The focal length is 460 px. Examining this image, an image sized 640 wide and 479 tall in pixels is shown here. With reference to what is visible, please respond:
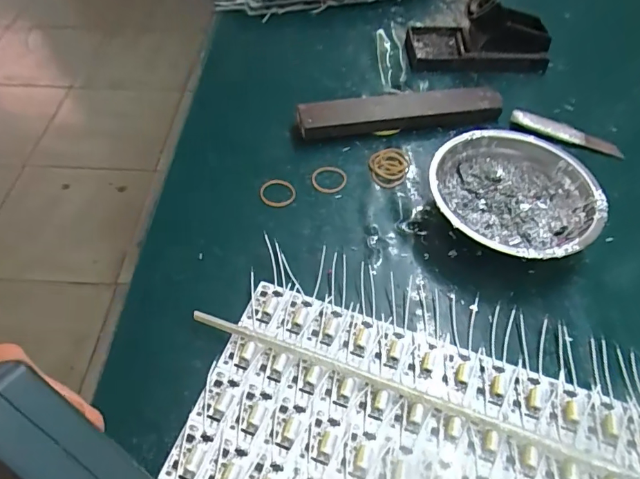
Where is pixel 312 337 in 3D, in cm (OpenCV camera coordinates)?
(-0.5, 6.6, 31.3)

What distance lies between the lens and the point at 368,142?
0.43 m

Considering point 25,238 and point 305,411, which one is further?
point 25,238

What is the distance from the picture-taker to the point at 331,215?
37.7cm

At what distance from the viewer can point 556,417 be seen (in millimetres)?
284

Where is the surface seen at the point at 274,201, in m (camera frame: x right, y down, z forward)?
(-0.039, -0.032, 0.386)

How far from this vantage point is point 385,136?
1.425 feet

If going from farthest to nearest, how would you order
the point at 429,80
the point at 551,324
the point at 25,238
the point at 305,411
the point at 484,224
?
the point at 25,238 → the point at 429,80 → the point at 484,224 → the point at 551,324 → the point at 305,411

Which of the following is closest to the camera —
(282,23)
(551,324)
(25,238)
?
(551,324)

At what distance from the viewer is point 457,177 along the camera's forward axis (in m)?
0.39

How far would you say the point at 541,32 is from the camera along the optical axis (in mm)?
495

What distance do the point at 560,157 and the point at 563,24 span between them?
0.940 feet

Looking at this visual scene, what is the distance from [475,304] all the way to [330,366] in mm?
116

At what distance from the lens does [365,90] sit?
48.2 cm

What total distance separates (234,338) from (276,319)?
31 mm

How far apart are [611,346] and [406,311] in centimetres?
13.9

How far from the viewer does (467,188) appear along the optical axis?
0.39m

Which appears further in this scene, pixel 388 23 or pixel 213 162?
pixel 388 23

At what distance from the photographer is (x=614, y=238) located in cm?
36.7

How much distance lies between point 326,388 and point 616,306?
0.22 m

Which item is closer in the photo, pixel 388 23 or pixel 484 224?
pixel 484 224

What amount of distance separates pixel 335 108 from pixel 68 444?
35.2 cm

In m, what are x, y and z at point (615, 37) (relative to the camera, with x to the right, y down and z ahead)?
(0.353, -0.241, 0.549)
